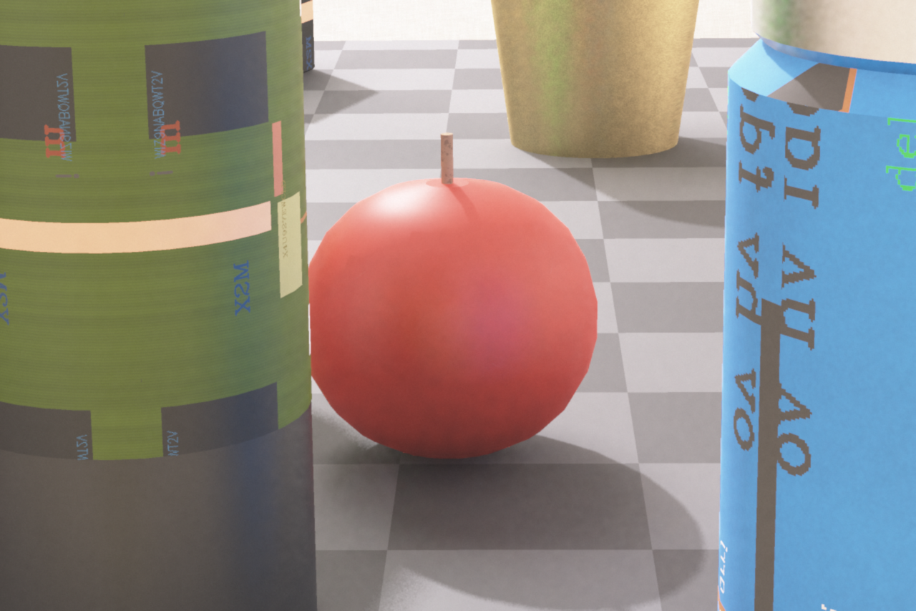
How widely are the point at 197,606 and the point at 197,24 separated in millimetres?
93

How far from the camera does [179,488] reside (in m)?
0.374

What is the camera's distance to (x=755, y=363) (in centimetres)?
34.6

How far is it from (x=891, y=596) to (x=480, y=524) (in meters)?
0.134

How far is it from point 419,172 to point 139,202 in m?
0.411

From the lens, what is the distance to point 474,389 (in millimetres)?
466

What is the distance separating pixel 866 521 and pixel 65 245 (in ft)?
0.414

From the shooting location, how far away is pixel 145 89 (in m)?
0.357

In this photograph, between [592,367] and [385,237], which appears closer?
[385,237]

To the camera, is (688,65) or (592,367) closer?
(592,367)

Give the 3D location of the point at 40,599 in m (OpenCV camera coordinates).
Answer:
(-0.066, 0.047, 0.380)

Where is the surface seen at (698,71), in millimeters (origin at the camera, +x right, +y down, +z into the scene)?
(96, -93, 950)

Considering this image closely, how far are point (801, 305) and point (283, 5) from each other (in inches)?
3.79

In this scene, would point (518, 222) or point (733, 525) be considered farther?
point (518, 222)

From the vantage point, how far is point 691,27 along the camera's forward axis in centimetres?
79.3

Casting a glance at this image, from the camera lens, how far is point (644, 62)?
0.779 meters

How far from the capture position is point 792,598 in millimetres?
346

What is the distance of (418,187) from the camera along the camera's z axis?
1.586ft

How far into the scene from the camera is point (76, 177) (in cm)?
35.9

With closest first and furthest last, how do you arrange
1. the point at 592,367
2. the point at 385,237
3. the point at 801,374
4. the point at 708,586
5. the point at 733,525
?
the point at 801,374 → the point at 733,525 → the point at 708,586 → the point at 385,237 → the point at 592,367

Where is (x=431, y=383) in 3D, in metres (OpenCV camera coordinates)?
(-0.005, 0.015, 0.465)

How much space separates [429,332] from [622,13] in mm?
328

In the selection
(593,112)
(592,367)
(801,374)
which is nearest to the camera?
(801,374)
